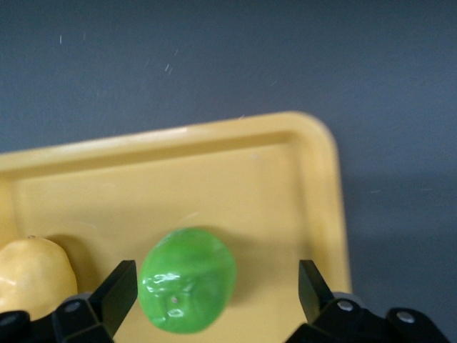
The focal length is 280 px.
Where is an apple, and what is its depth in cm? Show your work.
Pixel: (188, 280)
Edges: (158, 327), (213, 235)
Size in pixels = √((213 - 158)² + (327 - 235)²) = 107 px
Physical size ≈ 7.7 cm
Distance = focal length × physical size / size in pixels = 280 × 7.7 / 107 = 20.1 cm
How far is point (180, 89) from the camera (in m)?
0.247
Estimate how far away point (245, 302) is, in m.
0.259
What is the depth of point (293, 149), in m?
0.242
